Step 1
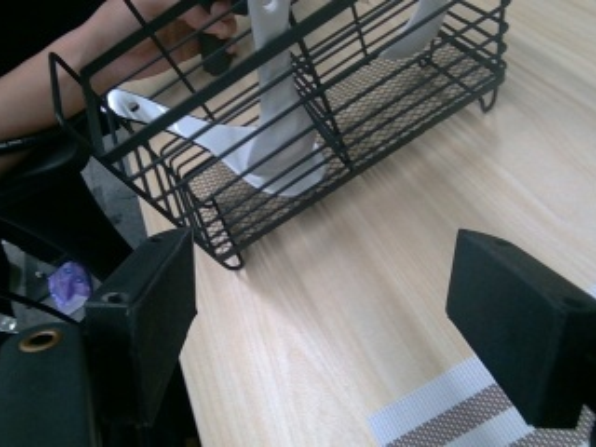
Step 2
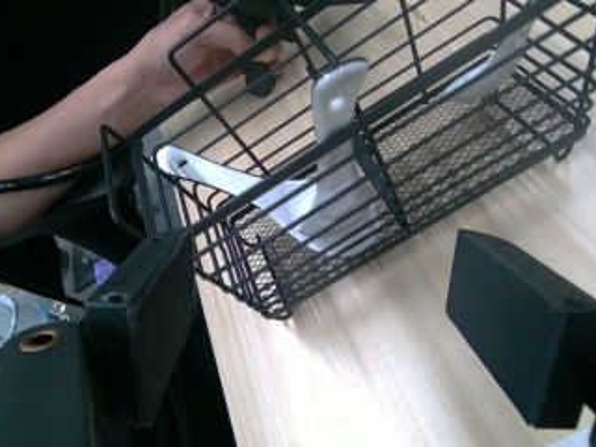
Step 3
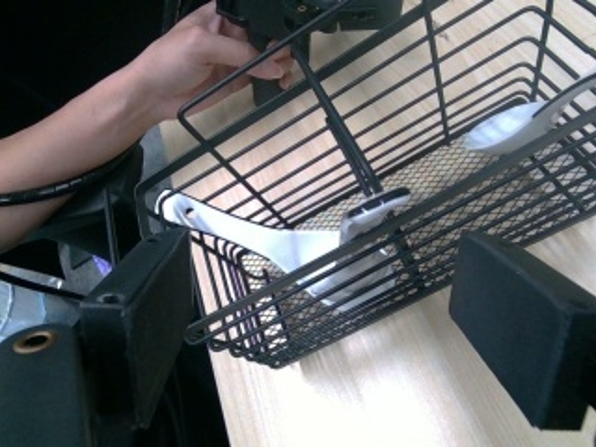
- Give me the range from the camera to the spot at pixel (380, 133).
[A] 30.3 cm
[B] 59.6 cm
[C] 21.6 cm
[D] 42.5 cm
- [A]
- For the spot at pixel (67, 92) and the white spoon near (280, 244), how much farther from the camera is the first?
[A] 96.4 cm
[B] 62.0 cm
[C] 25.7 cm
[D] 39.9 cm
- [A]
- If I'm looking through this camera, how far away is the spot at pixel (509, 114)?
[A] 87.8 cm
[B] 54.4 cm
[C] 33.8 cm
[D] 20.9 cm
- [D]
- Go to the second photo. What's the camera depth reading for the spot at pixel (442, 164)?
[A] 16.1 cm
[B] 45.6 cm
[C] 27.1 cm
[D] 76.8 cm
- [C]
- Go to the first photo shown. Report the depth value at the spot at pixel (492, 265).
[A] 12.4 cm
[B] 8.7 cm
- [B]
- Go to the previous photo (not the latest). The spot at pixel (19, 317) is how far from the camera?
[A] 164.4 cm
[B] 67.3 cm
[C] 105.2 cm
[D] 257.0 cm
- [C]
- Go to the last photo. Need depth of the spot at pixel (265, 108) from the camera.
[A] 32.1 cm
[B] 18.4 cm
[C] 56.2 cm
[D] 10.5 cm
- [B]
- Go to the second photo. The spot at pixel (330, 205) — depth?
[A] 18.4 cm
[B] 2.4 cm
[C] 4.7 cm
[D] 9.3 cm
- [A]
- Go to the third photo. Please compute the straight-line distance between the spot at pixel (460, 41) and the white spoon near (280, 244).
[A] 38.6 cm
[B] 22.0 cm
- [B]
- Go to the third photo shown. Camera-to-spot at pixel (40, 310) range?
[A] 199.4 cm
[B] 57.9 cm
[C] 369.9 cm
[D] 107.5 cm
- [D]
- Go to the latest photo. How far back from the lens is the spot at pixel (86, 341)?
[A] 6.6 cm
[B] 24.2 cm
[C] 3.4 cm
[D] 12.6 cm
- [A]
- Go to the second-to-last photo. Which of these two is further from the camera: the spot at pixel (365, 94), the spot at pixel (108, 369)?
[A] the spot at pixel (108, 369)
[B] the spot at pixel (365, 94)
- [B]
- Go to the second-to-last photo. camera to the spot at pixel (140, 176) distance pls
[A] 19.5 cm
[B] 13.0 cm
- [A]
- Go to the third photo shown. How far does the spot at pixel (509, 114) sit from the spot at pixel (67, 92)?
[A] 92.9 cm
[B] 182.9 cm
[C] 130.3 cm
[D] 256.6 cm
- [C]
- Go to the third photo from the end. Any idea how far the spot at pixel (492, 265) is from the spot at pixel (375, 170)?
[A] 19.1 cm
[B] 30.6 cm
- [A]
